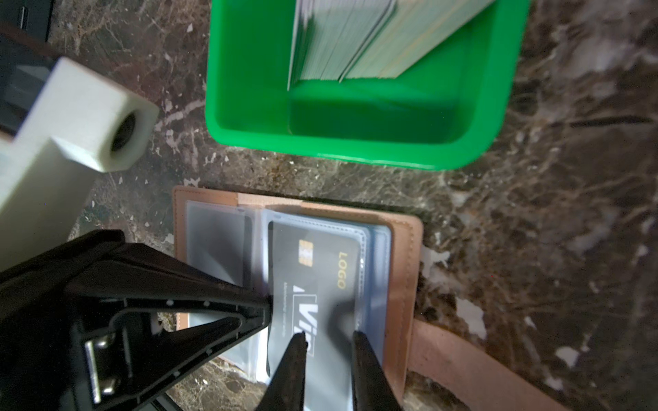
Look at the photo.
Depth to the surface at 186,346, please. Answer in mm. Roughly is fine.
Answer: 116 mm.
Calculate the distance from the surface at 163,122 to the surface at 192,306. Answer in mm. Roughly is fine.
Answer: 139 mm.
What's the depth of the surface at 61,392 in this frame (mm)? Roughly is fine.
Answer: 86 mm.
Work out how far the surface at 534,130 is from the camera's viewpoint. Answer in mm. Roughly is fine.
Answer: 76 mm.
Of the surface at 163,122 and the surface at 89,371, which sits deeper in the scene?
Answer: The surface at 163,122.
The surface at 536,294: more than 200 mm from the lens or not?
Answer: Nope.
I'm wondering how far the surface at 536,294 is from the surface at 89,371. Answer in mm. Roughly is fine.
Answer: 167 mm.
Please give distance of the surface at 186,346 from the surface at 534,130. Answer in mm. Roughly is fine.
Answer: 170 mm.
